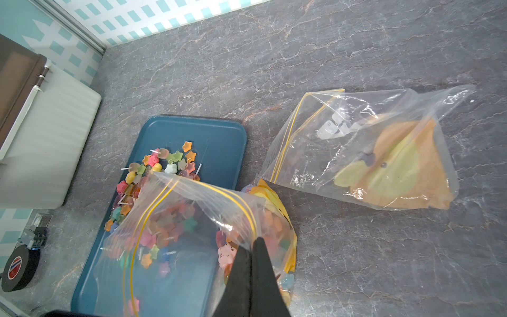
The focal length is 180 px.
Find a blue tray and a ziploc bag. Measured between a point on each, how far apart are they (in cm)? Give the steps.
Blue tray: pixel (217, 138), depth: about 34.5 cm
Ziploc bag: pixel (358, 148), depth: about 25.3 cm
Gap across the image: about 21.9 cm
Depth gap = 34.5 - 25.3 = 9.2 cm
Total distance = sqrt(gap across the image^2 + depth gap^2) = sqrt(21.9^2 + 9.2^2) = 23.8 cm
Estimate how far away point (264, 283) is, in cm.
6.5
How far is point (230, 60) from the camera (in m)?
0.409
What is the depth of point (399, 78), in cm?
27.2
